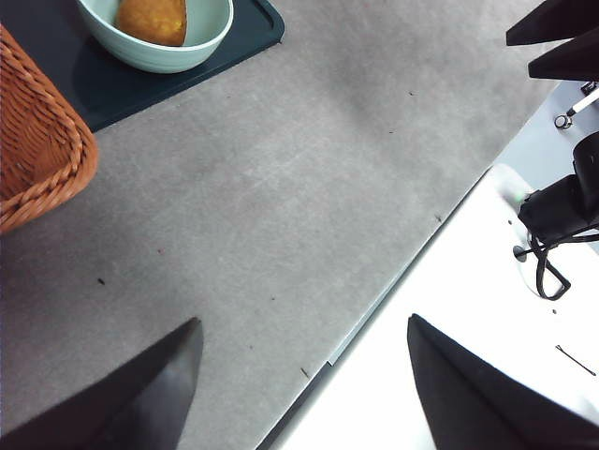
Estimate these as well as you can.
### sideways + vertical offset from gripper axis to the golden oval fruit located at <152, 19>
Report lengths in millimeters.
It's 121mm left and 105mm up in the gripper's frame.

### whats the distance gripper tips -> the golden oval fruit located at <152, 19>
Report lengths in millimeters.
It's 307mm.

